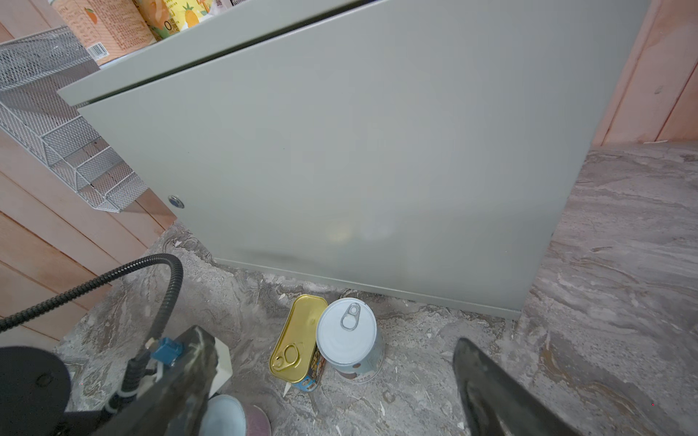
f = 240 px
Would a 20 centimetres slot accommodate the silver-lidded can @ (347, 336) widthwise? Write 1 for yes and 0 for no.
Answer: 1
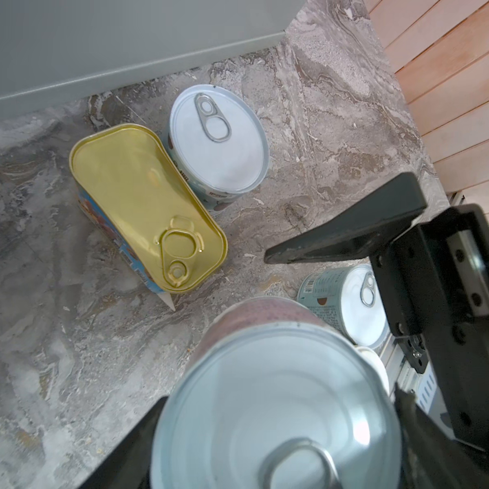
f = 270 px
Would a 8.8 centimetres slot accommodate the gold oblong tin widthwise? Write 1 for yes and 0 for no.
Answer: 1
